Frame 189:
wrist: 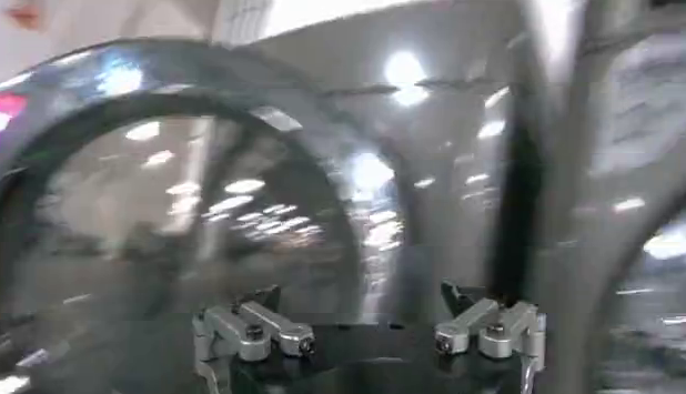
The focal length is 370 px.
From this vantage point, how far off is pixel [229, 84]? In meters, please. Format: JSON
{"answer_m": 0.179}
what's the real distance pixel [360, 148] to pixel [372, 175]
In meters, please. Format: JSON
{"answer_m": 0.014}
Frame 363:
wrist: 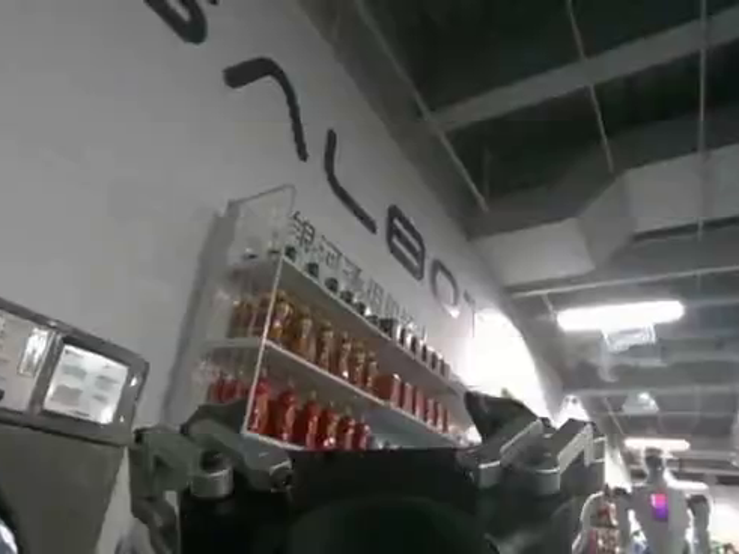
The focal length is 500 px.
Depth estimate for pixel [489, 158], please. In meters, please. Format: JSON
{"answer_m": 5.254}
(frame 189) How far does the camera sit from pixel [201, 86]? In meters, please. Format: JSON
{"answer_m": 0.180}
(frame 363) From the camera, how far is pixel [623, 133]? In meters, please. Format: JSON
{"answer_m": 4.680}
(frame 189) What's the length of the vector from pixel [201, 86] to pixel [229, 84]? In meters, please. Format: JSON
{"answer_m": 0.014}
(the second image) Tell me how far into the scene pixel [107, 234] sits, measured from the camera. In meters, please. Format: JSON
{"answer_m": 1.622}
